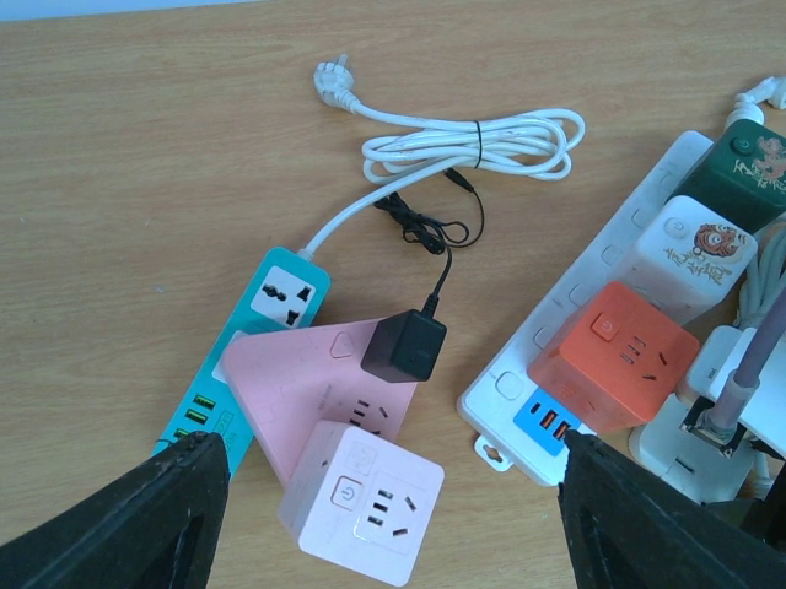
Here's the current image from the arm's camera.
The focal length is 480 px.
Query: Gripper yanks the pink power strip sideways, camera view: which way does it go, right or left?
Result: Right
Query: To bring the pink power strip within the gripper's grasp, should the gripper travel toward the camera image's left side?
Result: Yes
